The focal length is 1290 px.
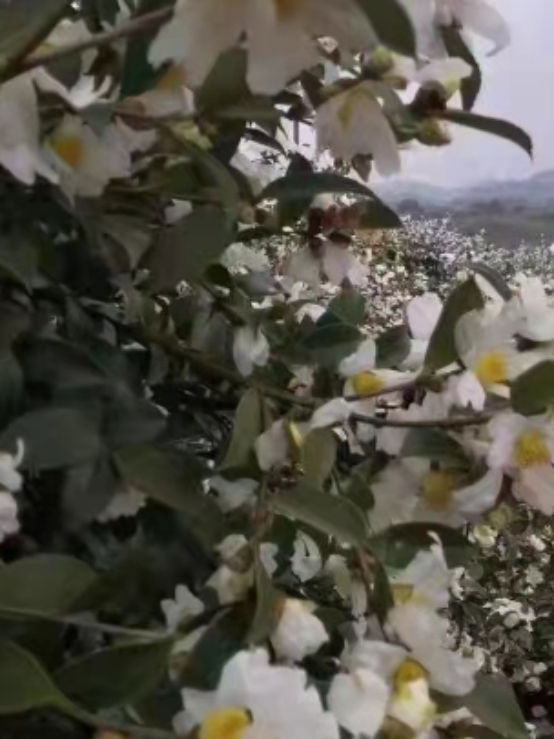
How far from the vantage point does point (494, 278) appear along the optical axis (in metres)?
0.71

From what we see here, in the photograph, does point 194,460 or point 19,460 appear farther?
point 194,460

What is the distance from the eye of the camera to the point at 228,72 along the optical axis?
540 millimetres

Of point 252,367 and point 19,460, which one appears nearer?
point 19,460

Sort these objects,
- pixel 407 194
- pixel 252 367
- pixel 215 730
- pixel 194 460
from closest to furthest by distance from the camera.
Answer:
pixel 215 730 < pixel 194 460 < pixel 252 367 < pixel 407 194

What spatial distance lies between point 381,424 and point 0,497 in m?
0.25

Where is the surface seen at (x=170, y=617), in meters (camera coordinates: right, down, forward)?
(-0.05, 0.11, 0.61)

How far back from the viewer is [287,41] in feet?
1.41

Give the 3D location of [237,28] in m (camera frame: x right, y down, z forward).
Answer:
(-0.01, -0.11, 0.43)

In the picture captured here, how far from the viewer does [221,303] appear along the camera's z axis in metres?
0.83

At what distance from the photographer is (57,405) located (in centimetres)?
62

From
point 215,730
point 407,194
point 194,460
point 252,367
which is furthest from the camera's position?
point 407,194

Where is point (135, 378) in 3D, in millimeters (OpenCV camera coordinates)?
(-78, 5, 726)

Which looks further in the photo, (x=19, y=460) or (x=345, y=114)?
(x=345, y=114)

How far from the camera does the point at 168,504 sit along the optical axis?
610 millimetres

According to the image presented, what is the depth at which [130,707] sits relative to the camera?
0.57m

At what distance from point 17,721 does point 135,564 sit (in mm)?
85

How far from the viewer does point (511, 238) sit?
3.81m

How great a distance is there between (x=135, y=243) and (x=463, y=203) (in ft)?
10.4

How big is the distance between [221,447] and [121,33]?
0.39 metres

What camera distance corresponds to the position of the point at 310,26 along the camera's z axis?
0.43m

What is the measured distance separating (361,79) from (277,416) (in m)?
0.20

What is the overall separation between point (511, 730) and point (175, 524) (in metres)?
0.20
